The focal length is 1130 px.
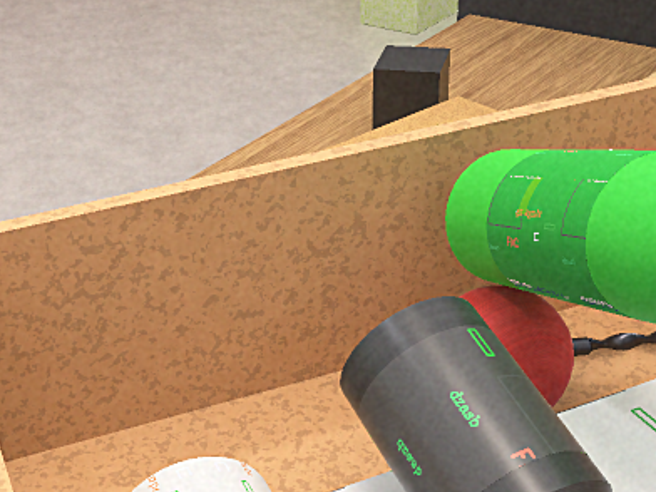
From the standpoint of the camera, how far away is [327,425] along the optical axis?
1.726 ft

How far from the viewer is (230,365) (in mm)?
533

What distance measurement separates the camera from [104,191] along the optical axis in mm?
2579

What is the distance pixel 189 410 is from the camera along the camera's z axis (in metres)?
0.536

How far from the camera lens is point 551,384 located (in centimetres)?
49.5

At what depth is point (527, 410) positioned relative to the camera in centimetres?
38.0

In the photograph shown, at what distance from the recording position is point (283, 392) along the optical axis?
0.549 m

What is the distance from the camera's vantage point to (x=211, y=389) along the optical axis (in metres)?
0.535

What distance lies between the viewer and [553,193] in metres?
0.429
